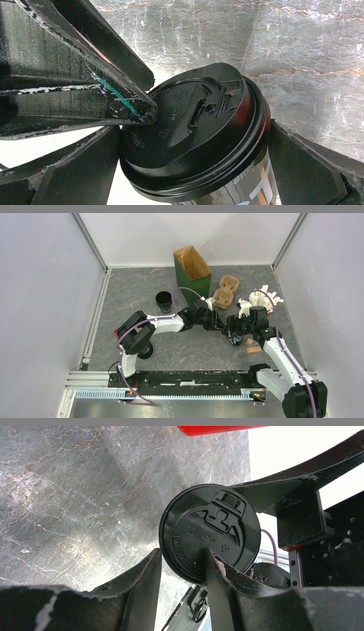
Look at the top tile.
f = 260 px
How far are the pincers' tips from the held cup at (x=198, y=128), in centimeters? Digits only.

2.1

